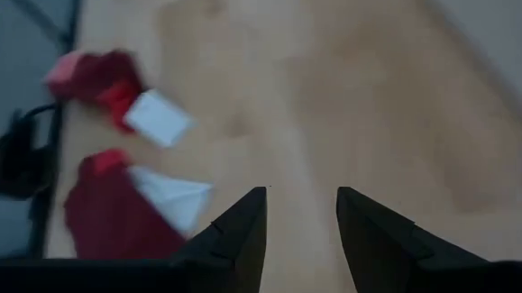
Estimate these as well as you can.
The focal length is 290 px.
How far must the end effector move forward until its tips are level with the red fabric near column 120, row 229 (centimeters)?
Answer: ~9.0 centimeters.
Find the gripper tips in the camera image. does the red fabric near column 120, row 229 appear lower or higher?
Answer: Lower.
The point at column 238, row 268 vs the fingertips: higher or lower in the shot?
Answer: Lower.
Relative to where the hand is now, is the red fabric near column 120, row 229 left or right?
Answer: Left.
